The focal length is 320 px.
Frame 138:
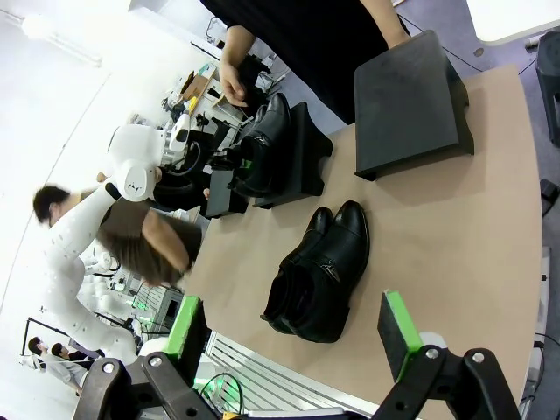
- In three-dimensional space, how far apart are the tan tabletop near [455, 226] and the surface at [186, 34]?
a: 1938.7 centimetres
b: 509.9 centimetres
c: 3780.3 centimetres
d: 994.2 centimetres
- b
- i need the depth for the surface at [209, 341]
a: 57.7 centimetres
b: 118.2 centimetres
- b
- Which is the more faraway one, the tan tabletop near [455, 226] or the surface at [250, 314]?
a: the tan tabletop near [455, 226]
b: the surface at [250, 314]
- b
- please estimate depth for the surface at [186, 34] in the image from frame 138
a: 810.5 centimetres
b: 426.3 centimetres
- b
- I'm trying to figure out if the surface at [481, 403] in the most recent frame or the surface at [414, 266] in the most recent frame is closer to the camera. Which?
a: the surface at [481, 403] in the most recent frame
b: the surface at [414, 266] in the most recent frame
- a
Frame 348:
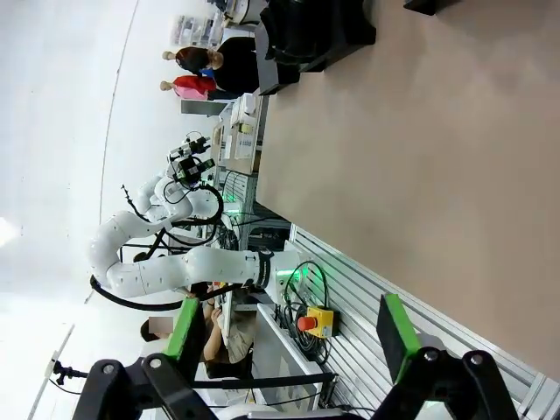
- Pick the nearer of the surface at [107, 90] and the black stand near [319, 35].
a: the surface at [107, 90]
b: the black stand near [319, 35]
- b
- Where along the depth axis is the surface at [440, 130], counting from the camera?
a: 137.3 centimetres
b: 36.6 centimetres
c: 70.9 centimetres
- b
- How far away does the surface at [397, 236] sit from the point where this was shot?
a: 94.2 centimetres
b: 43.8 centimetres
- b
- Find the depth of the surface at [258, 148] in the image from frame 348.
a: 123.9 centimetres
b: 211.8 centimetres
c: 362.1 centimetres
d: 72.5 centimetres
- b
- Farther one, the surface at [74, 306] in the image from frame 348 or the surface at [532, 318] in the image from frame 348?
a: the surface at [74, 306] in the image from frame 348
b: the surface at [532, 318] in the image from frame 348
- a
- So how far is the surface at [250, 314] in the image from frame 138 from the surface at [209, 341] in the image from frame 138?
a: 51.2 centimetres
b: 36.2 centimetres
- a
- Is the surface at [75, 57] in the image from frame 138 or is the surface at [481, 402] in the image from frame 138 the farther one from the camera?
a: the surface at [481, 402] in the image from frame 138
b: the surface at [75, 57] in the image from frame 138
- b
